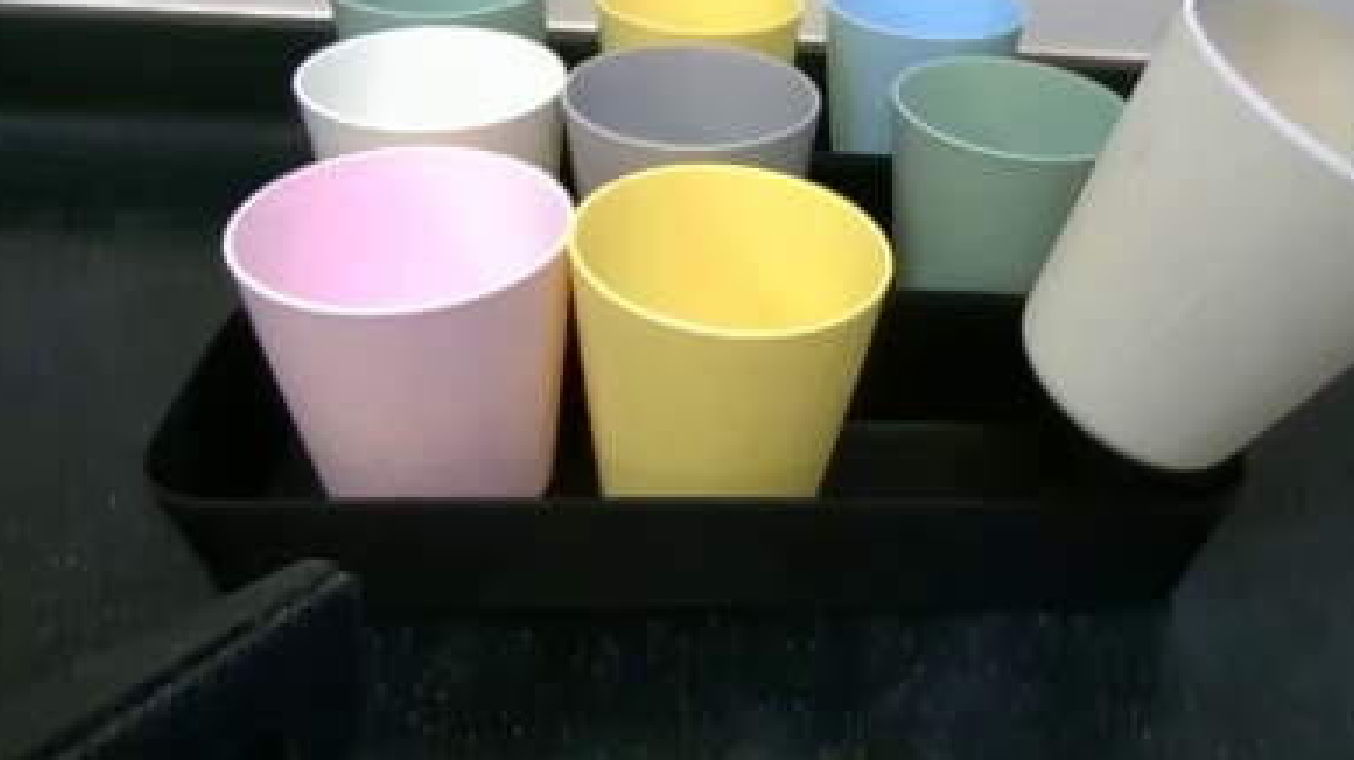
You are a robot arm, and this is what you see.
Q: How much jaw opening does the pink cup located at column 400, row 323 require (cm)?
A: 6.7
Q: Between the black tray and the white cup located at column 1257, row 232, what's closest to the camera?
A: white cup
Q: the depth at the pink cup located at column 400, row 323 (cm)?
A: 23.5
